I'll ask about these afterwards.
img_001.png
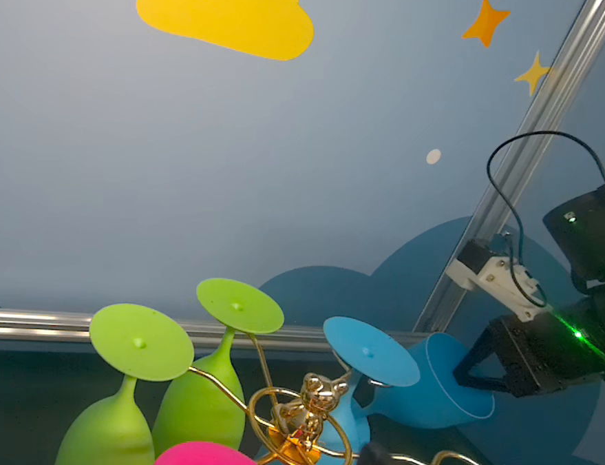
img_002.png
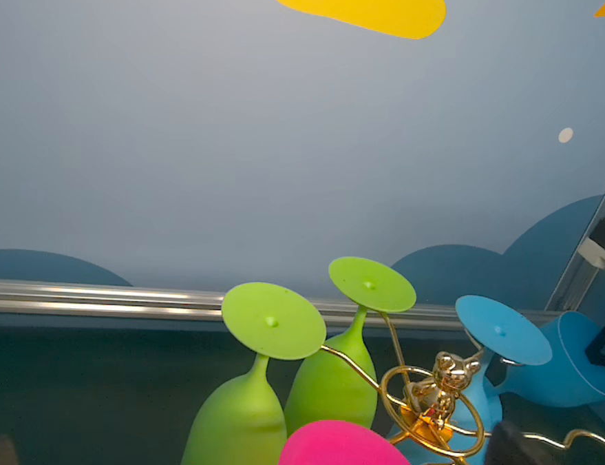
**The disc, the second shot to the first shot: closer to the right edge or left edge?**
left edge

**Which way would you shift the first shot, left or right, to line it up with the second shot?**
right

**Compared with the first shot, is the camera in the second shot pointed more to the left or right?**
left

